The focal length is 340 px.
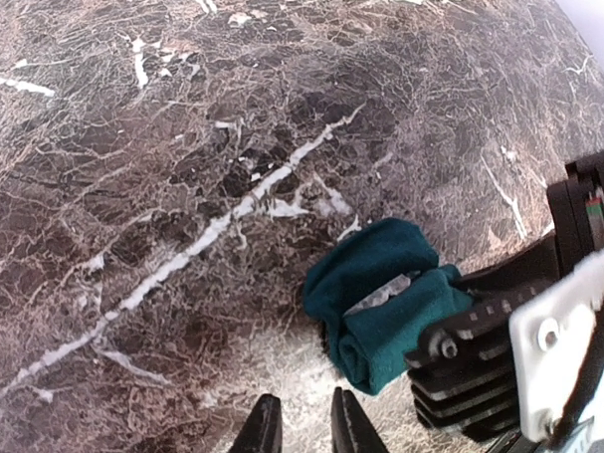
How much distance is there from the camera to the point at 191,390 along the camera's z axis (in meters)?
0.14

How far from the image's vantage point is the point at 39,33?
0.15m

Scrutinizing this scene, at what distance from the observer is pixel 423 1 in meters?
0.25

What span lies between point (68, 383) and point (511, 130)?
13.62 inches

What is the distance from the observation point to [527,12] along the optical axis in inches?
13.12

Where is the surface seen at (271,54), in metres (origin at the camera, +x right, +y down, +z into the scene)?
(-0.019, -0.105, 0.190)

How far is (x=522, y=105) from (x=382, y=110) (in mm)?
170

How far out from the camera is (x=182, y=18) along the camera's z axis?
180mm

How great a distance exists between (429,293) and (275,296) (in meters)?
0.07

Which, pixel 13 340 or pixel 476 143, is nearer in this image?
pixel 13 340

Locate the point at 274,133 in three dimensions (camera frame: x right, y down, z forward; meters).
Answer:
(-0.015, -0.050, 0.179)

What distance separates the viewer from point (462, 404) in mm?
66

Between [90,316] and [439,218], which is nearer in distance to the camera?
[90,316]

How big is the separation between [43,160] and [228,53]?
0.398 feet

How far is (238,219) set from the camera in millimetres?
163

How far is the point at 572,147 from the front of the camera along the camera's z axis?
276 mm

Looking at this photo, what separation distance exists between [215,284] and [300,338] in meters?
0.05

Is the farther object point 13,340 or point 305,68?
point 305,68

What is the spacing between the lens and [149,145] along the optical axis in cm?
15.8

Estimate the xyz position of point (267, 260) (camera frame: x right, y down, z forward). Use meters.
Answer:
(-0.017, 0.016, 0.163)

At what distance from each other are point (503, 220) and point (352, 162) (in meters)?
0.12
